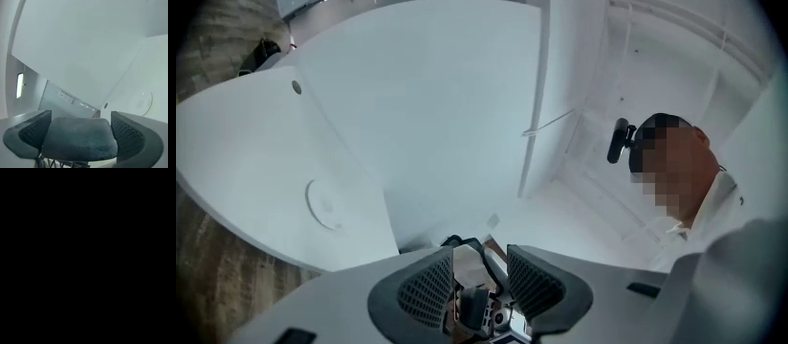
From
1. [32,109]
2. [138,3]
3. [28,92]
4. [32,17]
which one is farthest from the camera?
[32,109]

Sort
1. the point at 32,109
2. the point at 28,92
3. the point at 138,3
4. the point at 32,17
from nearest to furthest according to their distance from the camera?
the point at 138,3, the point at 32,17, the point at 28,92, the point at 32,109

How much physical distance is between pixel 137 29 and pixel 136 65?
1.075 feet

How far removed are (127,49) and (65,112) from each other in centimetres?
397.7

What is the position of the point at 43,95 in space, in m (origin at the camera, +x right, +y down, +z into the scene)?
(-1.927, 0.603, 3.959)

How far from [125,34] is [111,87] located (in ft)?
1.741

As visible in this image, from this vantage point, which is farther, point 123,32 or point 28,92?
point 28,92

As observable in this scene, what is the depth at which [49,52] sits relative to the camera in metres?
0.869

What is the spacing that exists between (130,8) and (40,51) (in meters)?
1.033

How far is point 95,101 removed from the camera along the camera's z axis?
992mm

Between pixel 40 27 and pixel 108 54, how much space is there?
796 millimetres

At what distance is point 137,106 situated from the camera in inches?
16.85

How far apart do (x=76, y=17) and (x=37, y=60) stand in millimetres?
663

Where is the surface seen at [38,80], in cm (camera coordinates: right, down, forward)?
(-189.6, -11.5, 335.9)

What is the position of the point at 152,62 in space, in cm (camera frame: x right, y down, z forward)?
(42.5, -11.8, 44.4)

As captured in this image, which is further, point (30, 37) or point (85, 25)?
point (30, 37)

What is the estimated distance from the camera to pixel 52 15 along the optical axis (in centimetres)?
69.2

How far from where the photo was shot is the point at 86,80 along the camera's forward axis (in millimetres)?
914

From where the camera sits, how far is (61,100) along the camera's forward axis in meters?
3.830

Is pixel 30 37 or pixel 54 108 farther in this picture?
pixel 54 108

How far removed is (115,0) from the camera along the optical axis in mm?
528

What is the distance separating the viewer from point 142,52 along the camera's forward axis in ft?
2.040

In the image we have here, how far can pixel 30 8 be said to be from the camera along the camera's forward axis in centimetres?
68.1
